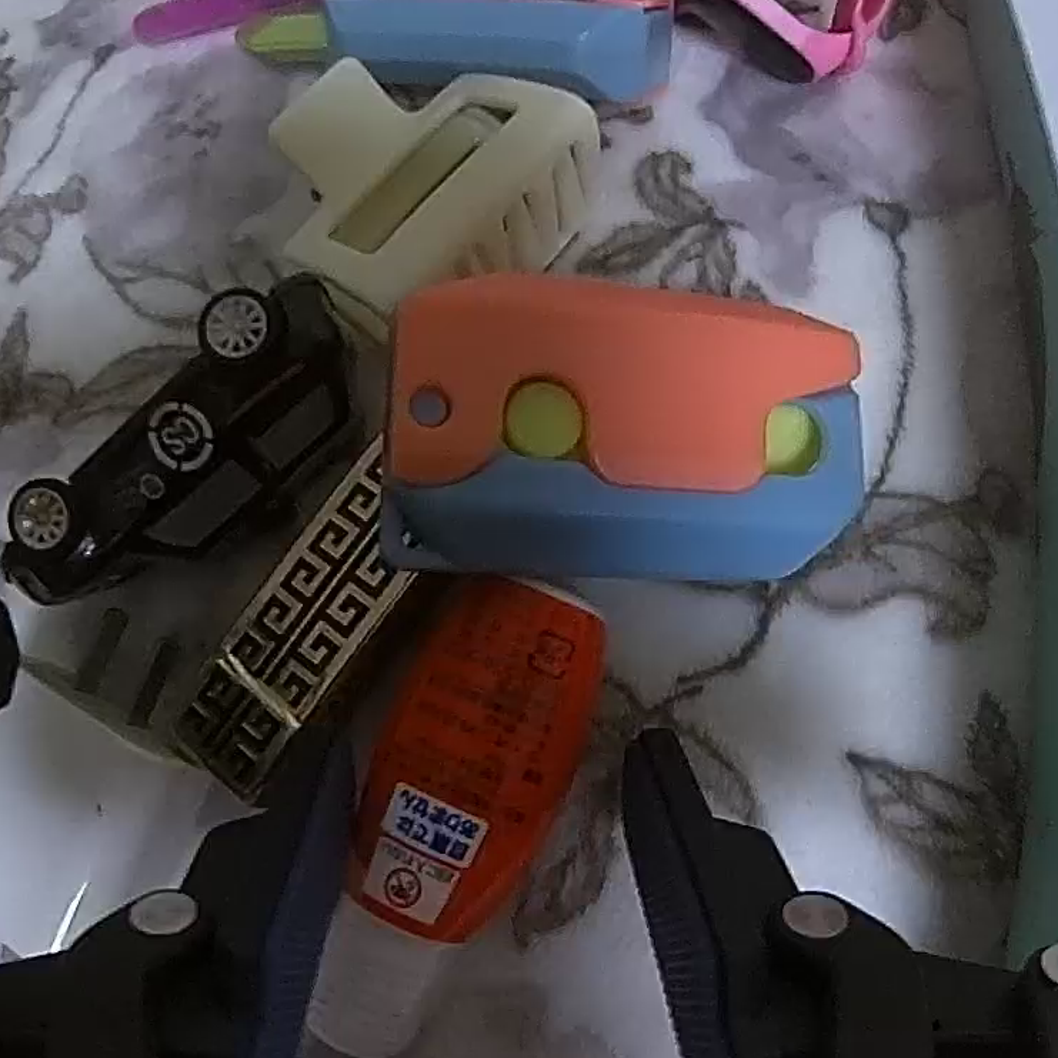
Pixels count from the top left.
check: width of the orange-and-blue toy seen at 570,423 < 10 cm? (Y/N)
Y.
